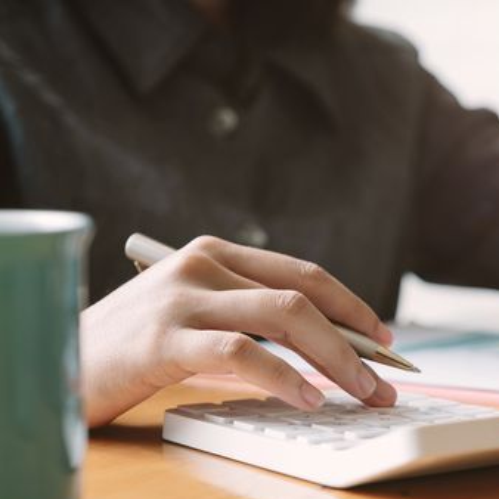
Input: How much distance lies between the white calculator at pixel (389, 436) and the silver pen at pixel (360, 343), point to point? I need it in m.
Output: Roughly 0.11m.
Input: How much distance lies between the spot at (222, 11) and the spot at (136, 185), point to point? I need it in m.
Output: Roughly 0.19m.
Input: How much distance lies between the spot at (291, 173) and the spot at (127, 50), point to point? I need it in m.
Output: Roughly 0.15m.
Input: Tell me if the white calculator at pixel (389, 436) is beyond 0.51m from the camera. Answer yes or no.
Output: yes
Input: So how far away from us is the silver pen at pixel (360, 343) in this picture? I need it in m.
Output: Approximately 0.78m.
